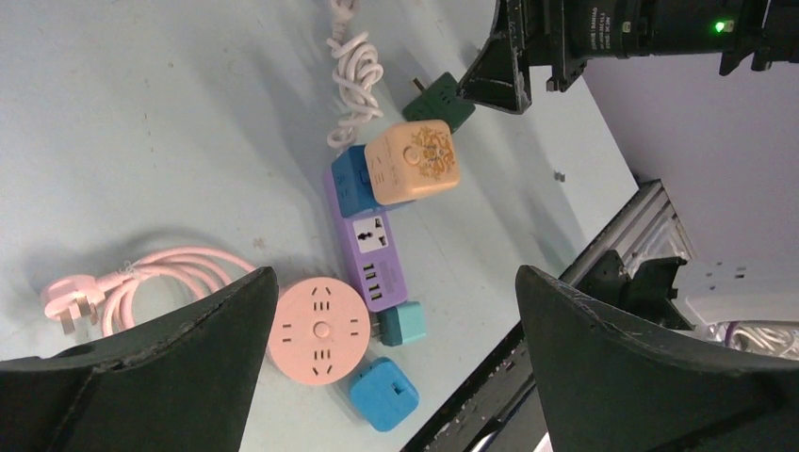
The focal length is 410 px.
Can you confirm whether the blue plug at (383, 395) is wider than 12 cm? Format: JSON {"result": false}
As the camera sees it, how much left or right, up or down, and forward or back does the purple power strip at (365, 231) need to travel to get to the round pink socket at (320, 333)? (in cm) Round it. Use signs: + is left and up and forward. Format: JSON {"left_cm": 4, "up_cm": -10, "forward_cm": -4}
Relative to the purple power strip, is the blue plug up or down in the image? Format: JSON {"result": "down"}
